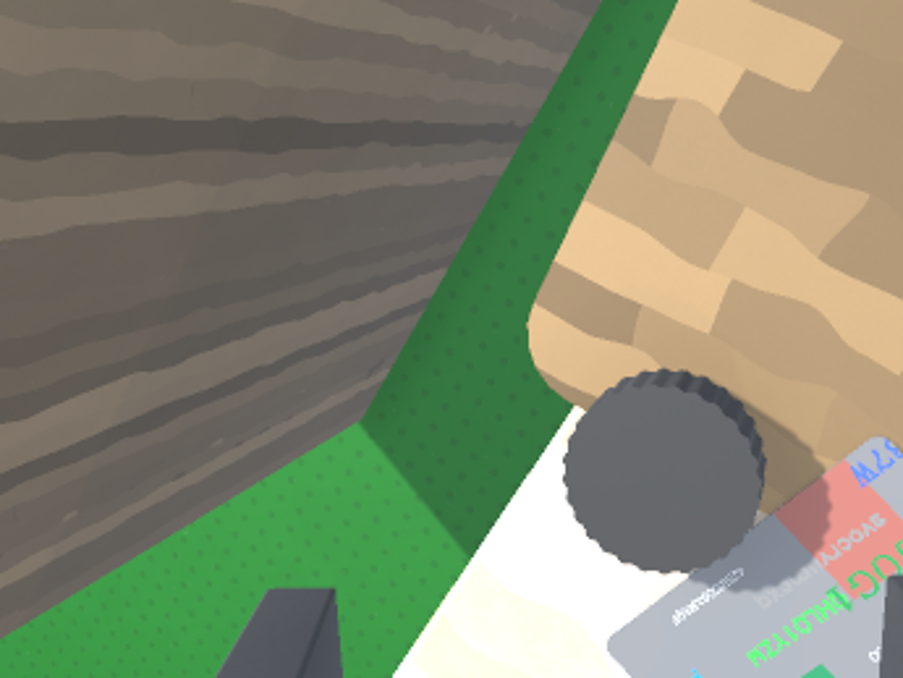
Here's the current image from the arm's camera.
**how far is the card near [807, 621] off the gripper centerline, left or right?**
right by 5.3 cm

**how far is the cap near [666, 472] away from the gripper tips**
8.1 cm

**how much further forward from the jaw tips to the card near [807, 621]**
8.1 cm

